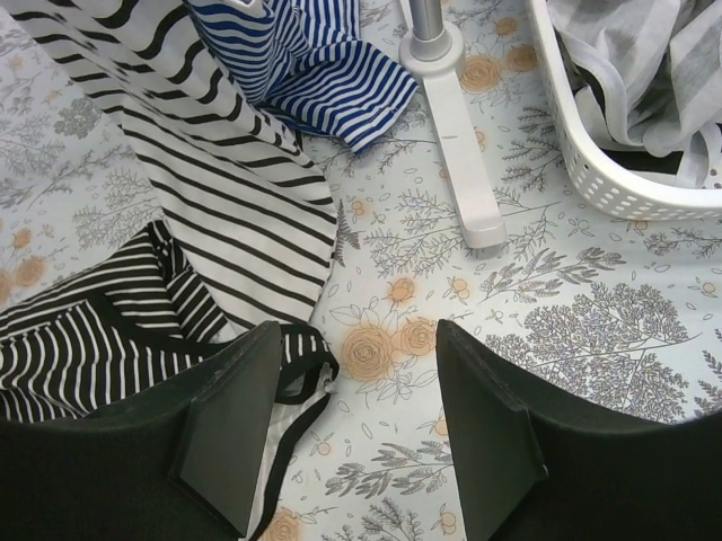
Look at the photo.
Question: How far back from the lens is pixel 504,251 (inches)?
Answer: 13.6

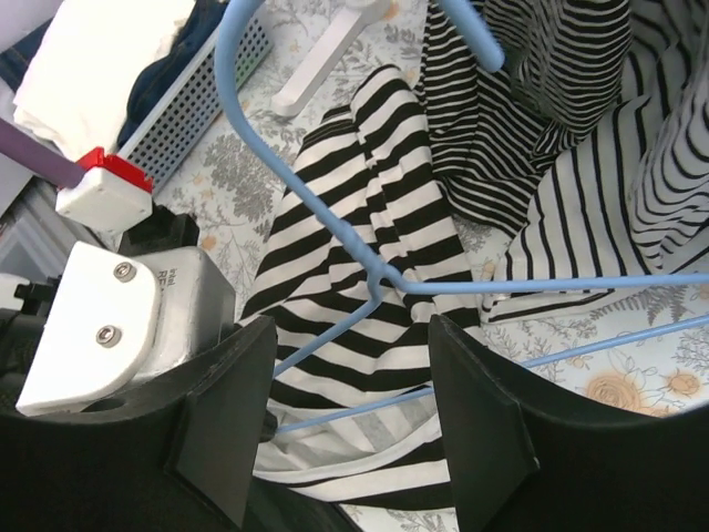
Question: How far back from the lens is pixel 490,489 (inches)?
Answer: 3.2

